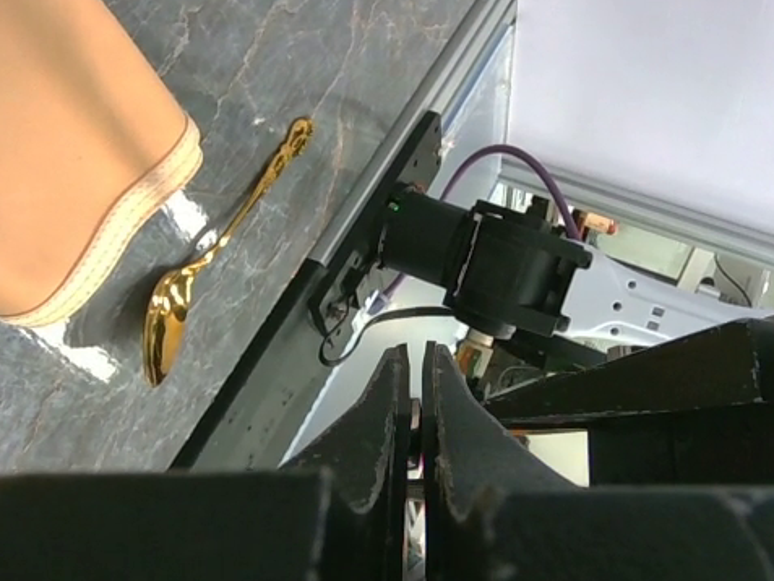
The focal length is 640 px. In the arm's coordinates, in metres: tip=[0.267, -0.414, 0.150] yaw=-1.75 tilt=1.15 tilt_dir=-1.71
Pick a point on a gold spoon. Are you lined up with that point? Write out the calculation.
Gold spoon: pixel (172, 294)
Where the gripper would land if lowered vertically: (47, 215)
Offset right in the picture ≈ 0.038 m
Offset up in the picture ≈ -0.086 m
Picture right, in the arm's axes = (cos(yaw), sin(yaw)) = (cos(-1.75), sin(-1.75)) = (-0.178, -0.984)
Picture up, in the arm's axes = (-sin(yaw), cos(yaw)) = (0.984, -0.178)
Move = offset right × picture right + offset up × picture up = 0.038 × (-0.178, -0.984) + (-0.086) × (0.984, -0.178) = (-0.091, -0.022) m
New position = tip + move = (0.267, -0.414) + (-0.091, -0.022) = (0.176, -0.436) m
Length of the move = √((-0.091)² + (-0.022)²) = 0.094 m
Lined up (within 0.02 m)? 0.094 ≥ 0.02, so no
